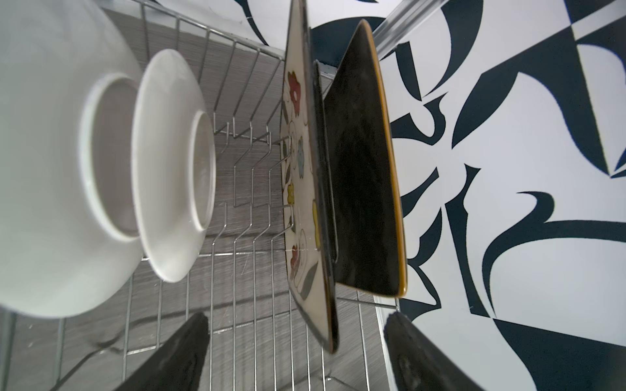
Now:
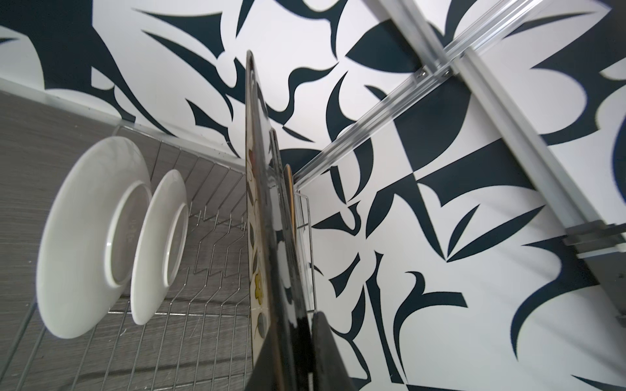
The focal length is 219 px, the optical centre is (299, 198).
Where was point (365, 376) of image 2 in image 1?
[433, 302]
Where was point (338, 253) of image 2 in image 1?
[405, 168]
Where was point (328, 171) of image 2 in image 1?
[392, 53]
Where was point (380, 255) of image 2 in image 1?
[475, 170]
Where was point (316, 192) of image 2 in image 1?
hidden
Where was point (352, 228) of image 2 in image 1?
[429, 134]
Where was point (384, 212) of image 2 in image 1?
[493, 106]
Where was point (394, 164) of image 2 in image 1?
[526, 19]
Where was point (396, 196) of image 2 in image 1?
[522, 77]
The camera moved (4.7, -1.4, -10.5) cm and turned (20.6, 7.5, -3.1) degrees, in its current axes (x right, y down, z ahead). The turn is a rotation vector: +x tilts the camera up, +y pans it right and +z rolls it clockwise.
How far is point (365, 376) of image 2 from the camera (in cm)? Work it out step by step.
In image 1: (433, 302)
Lens distortion: small, but non-square pixels can throw off triangulation
Depth ≈ 43.1 cm
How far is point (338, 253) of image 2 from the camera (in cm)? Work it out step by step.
In image 1: (405, 168)
Lens distortion: small
Without the rotation = (405, 168) rotated by (-20.6, -7.5, 3.1) degrees = (372, 252)
Parallax in x = 372 − 338 = 34 px
Pixels from centre = 372 − 299 = 73 px
Depth = (focal length × move right − pixels from centre × move ahead) / parallax = (219 × 4.7 − 73 × (-10.5)) / 34 = (1029.3 − (-766.5)) / 34 = 1795.8 / 34 = 52.8 cm
